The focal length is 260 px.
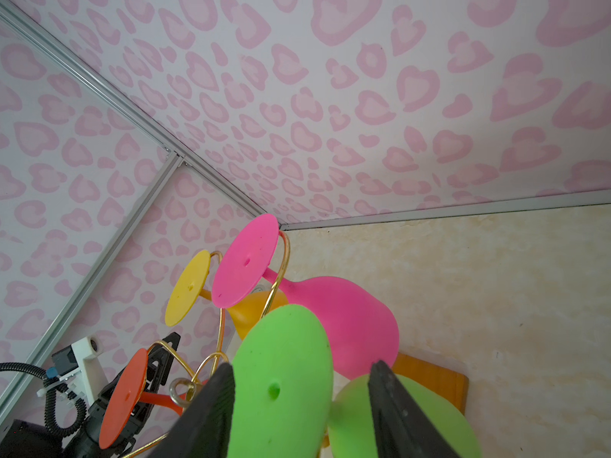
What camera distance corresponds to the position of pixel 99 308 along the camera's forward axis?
0.633 m

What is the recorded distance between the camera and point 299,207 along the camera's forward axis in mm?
790

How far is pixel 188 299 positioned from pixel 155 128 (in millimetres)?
646

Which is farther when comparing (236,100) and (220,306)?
(236,100)

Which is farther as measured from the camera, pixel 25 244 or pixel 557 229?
pixel 25 244

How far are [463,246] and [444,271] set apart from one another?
5.1cm

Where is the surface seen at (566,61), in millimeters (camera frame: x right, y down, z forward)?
(277, -166, 280)

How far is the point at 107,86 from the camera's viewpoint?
0.635 meters

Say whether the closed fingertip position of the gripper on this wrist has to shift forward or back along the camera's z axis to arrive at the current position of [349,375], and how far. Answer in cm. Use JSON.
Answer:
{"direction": "forward", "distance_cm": 15.3}

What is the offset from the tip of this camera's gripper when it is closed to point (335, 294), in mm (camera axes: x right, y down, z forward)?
(30, 4, 137)

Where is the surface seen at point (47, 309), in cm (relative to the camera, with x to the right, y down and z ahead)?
(-59.3, 17.4, 57.2)

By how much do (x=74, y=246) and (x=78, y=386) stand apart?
399 mm

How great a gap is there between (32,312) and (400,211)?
0.860 m

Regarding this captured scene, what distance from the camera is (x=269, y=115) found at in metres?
0.522

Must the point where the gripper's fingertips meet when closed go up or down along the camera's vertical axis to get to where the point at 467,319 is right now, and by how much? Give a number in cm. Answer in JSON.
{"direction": "down", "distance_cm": 7.4}

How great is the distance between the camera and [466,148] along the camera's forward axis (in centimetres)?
40.8

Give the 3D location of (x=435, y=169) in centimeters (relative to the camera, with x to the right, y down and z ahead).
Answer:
(23.2, -9.9, 46.5)

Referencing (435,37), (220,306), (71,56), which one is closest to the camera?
(220,306)

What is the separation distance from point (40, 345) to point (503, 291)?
894 millimetres

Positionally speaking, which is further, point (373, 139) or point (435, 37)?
point (373, 139)

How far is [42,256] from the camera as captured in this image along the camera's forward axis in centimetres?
57.0

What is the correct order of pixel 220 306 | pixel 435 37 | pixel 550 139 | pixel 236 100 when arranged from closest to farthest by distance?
pixel 220 306
pixel 435 37
pixel 550 139
pixel 236 100

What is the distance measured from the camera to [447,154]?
1.410 ft

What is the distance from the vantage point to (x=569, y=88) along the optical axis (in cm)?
29.8

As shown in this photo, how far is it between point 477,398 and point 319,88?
47.4 cm

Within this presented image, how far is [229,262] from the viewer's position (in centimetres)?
21.2

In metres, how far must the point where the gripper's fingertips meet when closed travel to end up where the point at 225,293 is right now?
0.109
